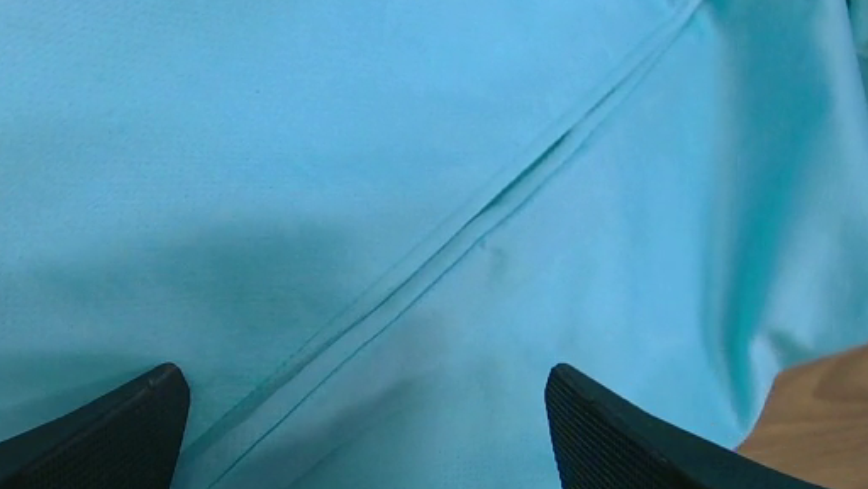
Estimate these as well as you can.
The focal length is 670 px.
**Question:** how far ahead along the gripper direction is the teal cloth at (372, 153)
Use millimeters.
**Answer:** ~50 mm.

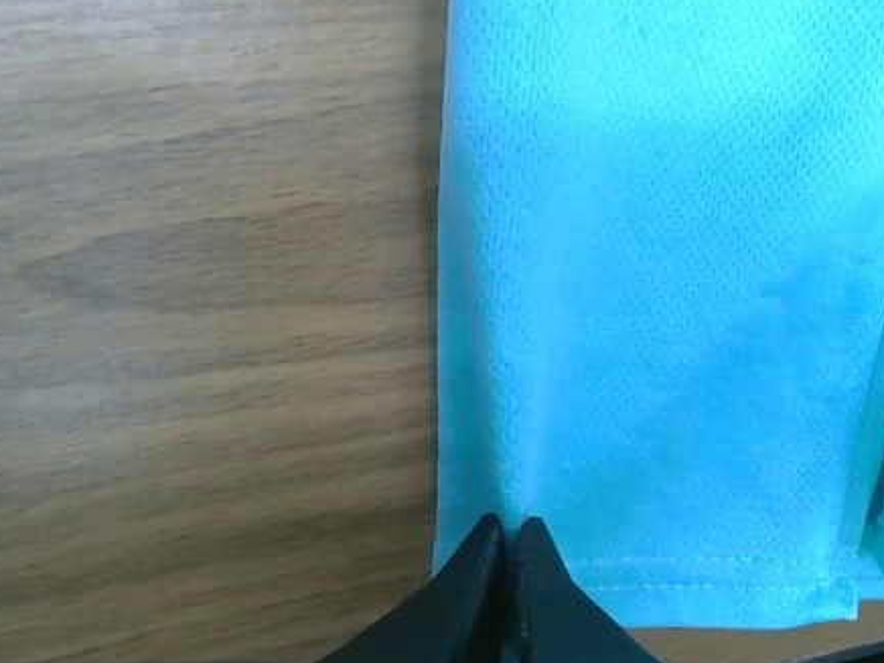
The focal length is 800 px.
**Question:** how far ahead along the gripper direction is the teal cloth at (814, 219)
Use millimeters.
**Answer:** ~45 mm.

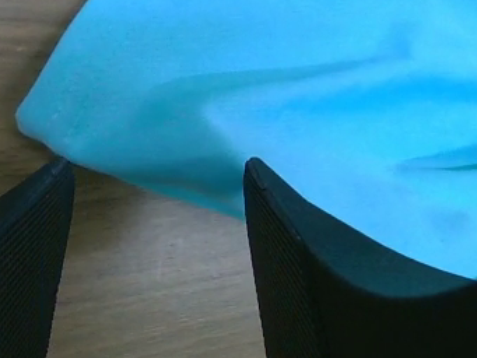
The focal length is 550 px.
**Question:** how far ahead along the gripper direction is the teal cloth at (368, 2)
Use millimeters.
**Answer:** ~79 mm.

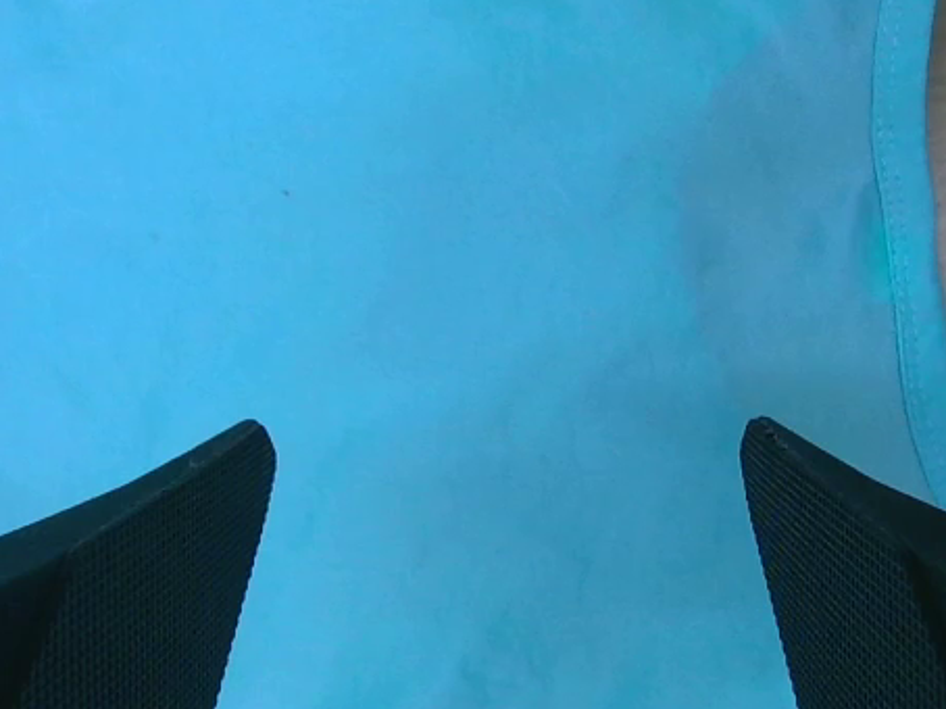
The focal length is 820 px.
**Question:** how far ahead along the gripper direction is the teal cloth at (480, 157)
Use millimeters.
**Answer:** ~146 mm.

